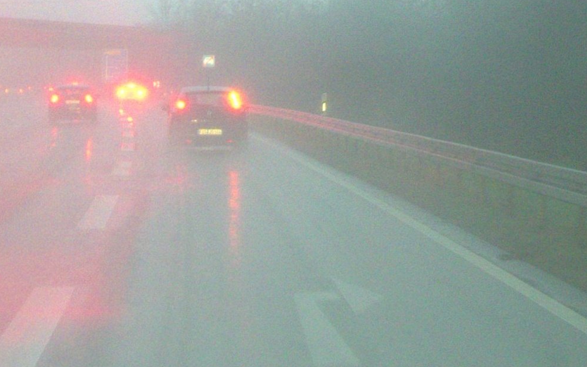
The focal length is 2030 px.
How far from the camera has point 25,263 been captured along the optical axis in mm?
15436

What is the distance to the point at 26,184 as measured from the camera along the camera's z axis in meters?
15.6

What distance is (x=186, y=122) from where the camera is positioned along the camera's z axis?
136 ft

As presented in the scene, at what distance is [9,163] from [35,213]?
50 cm

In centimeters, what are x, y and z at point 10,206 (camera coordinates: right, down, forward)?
(-216, 17, 1553)

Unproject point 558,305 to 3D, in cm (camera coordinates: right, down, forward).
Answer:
(188, 86, 1440)

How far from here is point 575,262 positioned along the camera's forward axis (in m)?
17.2

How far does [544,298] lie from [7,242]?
4109 millimetres

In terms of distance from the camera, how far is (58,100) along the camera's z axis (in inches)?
2810

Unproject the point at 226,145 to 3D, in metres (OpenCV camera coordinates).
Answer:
(-1.38, -0.78, 41.79)

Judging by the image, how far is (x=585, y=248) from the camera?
18.9 meters

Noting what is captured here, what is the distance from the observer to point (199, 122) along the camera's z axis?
41.7m

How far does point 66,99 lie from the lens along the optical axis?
2808 inches

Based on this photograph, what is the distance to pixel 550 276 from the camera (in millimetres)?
16315
